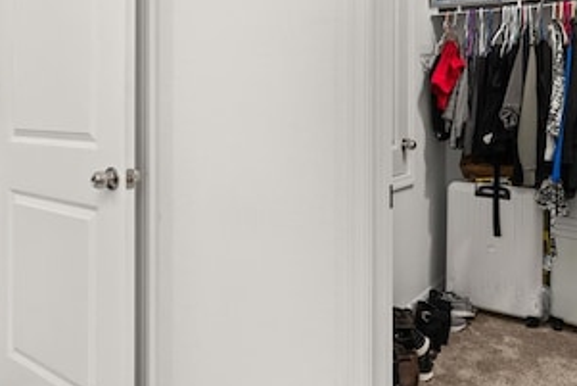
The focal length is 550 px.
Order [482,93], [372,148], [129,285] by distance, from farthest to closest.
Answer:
[482,93]
[129,285]
[372,148]

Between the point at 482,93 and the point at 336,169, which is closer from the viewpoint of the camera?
the point at 336,169

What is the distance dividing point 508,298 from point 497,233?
328mm

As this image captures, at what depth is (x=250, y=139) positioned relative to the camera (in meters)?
1.44

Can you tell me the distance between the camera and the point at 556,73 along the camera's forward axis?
263cm

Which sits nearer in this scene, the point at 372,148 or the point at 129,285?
the point at 372,148

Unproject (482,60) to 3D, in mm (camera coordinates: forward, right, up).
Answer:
(2839, 995, 695)

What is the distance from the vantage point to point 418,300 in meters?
3.11

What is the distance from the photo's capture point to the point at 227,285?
1.55 metres

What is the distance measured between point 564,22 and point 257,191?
6.68 ft

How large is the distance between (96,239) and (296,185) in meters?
0.63

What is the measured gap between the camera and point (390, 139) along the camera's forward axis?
1336 millimetres

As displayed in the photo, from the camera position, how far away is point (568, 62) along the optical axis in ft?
8.46

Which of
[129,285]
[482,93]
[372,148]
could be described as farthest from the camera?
[482,93]

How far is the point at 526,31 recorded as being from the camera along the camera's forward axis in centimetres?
276

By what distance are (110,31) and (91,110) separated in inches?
9.5

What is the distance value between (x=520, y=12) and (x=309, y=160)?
208 centimetres

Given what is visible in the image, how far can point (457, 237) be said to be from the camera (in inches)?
123

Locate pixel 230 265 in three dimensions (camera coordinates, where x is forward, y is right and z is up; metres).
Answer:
(1.53, -0.16, -0.19)

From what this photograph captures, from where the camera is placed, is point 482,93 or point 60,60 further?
point 482,93

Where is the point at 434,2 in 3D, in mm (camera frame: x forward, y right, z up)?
(3036, 818, 1079)

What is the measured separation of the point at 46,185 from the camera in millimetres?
1728

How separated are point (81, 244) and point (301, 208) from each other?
0.71 metres
